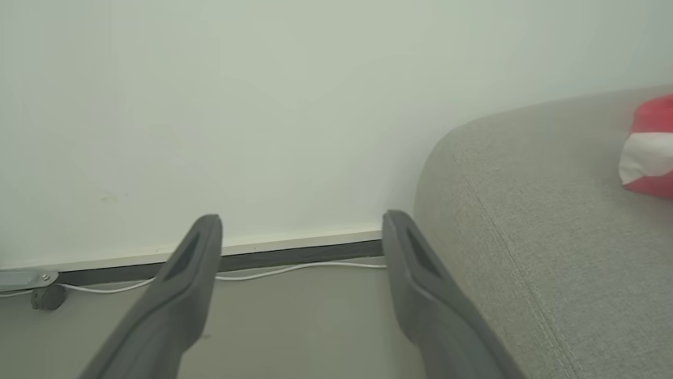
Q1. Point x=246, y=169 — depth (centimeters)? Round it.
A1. Roughly 71 centimeters.

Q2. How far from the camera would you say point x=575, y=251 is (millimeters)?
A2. Point x=575, y=251 sits about 293 millimeters away.

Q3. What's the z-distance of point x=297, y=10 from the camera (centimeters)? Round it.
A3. Approximately 57 centimeters.

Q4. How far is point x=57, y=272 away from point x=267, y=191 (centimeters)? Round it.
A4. 51 centimeters

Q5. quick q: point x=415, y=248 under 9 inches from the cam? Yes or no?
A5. yes

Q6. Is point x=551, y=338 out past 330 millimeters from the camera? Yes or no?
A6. no

